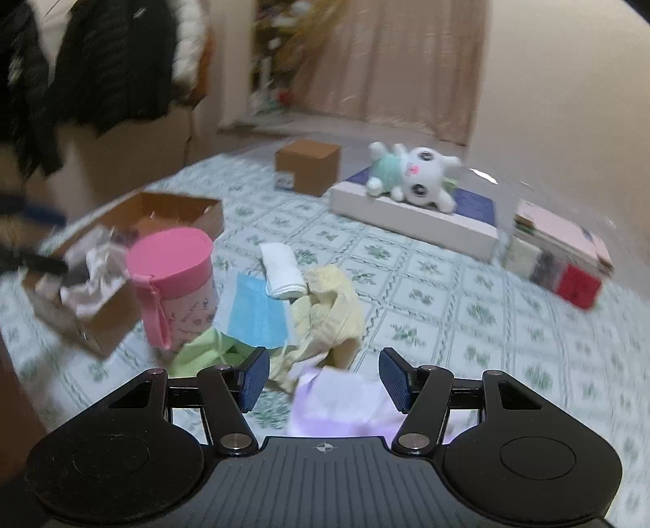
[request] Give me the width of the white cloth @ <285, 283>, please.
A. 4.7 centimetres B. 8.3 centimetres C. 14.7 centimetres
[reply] A.
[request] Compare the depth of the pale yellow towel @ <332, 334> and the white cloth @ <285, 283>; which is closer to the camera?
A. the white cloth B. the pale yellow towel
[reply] B.
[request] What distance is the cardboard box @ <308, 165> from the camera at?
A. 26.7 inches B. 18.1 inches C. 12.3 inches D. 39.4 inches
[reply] A.
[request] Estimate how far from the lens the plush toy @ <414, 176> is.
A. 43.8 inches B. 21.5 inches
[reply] B.
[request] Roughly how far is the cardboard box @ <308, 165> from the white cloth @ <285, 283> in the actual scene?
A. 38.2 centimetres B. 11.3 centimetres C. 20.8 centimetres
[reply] A.
